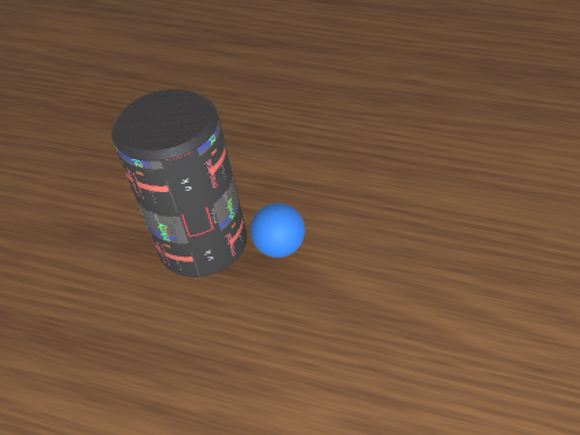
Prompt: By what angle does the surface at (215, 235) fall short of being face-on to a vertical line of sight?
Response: 90 deg

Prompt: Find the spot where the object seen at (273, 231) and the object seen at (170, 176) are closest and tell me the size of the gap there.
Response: 6 millimetres

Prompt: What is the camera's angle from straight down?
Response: 43 deg

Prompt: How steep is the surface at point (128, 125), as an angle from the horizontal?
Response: 0 deg

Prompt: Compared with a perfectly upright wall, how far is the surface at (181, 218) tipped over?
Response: 0 deg

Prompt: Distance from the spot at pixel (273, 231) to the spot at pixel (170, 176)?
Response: 88 millimetres

